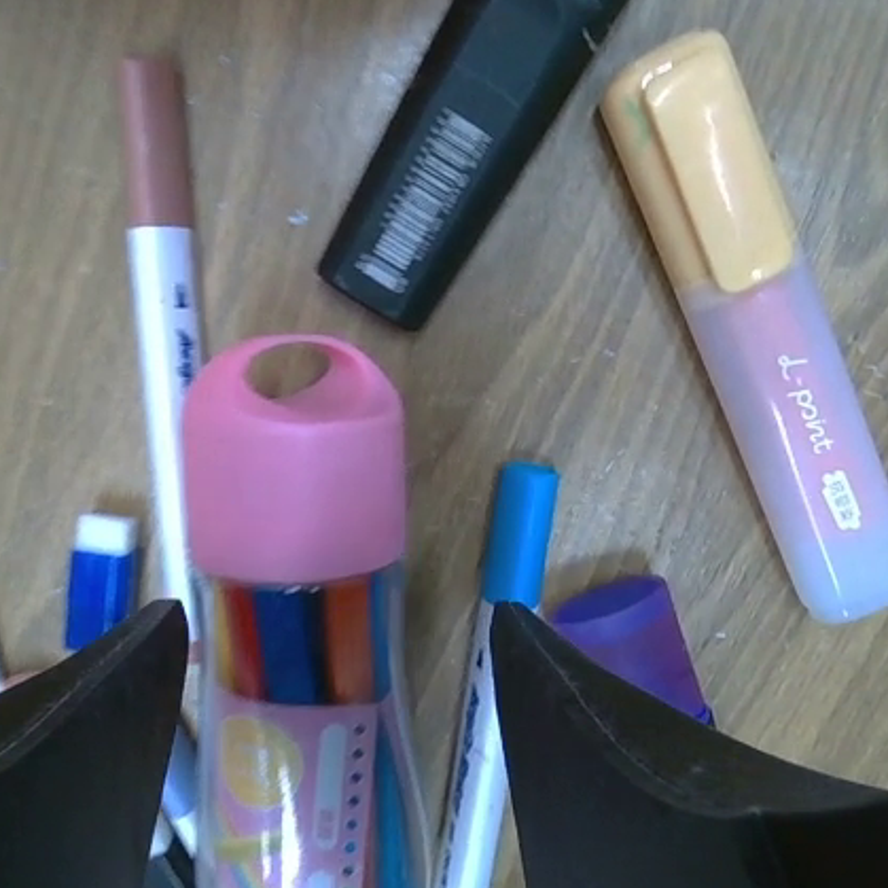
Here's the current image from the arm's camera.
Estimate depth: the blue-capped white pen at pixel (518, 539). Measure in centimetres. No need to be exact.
Roughly 17 cm.
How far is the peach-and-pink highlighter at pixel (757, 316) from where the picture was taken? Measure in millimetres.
153 mm from the camera.
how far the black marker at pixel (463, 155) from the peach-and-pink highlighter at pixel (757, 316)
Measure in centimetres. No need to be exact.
That's roughly 6 cm.
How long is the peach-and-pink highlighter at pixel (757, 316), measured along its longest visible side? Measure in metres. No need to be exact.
Around 0.12 m long.
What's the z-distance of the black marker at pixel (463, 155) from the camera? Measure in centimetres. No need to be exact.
About 15 cm.
